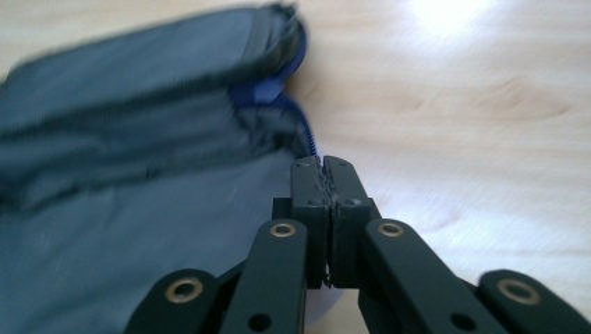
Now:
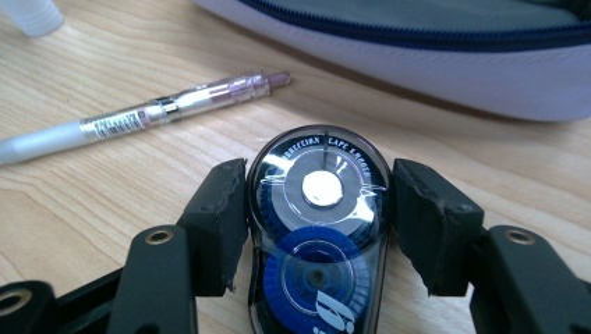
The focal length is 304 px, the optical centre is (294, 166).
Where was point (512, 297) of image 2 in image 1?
on the gripper
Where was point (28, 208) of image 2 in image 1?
out of view
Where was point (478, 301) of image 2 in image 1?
on the gripper
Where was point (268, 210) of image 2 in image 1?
out of view
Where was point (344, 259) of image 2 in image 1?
out of view
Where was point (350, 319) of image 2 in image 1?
out of view
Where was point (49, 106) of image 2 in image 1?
out of view
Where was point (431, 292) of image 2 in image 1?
on the gripper
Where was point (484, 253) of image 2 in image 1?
on the gripper
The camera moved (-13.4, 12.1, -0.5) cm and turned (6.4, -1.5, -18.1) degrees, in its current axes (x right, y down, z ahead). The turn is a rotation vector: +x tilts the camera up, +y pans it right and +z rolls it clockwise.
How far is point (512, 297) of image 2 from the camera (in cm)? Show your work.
Match in image 1: it moves with the camera, so can't triangulate
Estimated depth ≈ 5.3 cm
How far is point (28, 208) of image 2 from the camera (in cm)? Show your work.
Match in image 1: out of view, so can't triangulate
Estimated depth ≈ 12.7 cm
